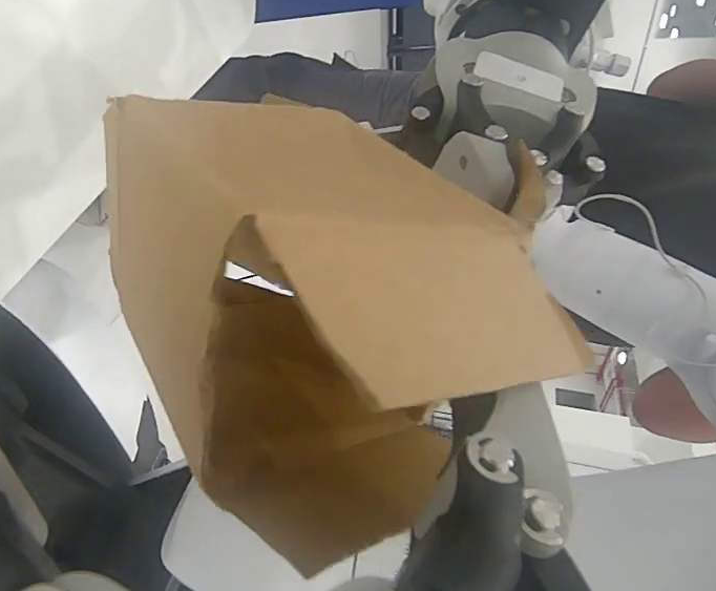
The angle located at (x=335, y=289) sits 8.7 centimetres from the camera.
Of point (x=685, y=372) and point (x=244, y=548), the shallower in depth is point (x=244, y=548).
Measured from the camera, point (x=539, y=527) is 8.9 centimetres away.
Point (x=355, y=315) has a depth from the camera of 8.6 centimetres.
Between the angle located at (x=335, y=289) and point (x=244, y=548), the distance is 43.8 centimetres.
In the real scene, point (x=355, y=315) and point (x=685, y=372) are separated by 57.9 centimetres, point to point.
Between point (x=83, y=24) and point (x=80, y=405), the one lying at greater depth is point (x=80, y=405).
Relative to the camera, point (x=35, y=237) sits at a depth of 28.3 centimetres.
